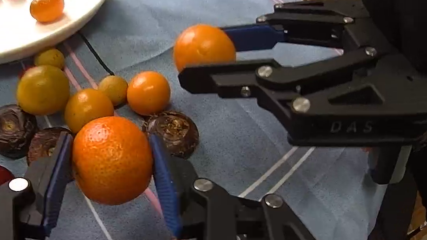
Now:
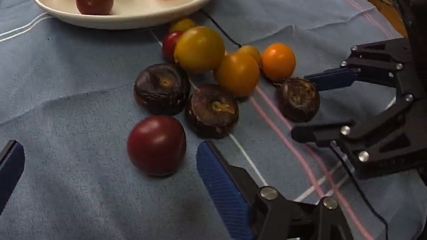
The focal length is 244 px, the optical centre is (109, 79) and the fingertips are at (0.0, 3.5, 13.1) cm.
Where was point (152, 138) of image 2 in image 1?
out of view
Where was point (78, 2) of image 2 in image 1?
out of view
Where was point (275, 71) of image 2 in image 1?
[140, 105]
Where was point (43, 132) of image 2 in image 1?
out of view
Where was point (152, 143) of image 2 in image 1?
out of view
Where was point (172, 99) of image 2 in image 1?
[13, 144]
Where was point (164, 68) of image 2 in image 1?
[11, 110]
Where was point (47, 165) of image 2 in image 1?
out of view
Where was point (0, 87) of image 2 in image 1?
out of view
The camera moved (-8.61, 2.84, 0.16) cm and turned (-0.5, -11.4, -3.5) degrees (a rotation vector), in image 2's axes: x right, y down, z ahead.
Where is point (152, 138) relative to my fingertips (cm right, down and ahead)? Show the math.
Same point in image 1: out of view, so can't triangulate
Estimated depth ≈ 13.8 cm
Right of the camera ≈ 2.5 cm
Down from the camera ≈ 3.5 cm
Offset = (right, down, depth) − fingertips = (2.5, 3.5, 13.8) − (0.0, 3.5, 13.1) = (2.5, 0.0, 0.7) cm
If I closed now, would that point be between the fingertips? maybe
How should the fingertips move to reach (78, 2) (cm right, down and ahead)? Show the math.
Same point in image 1: out of view, so can't triangulate
Estimated depth ≈ 25.2 cm
Right of the camera ≈ -3.4 cm
Down from the camera ≈ -8.2 cm
Offset = (right, down, depth) − fingertips = (-3.4, -8.2, 25.2) − (0.0, 3.5, 13.1) = (-3.4, -11.7, 12.1) cm
If I closed now, would that point be between the fingertips? no
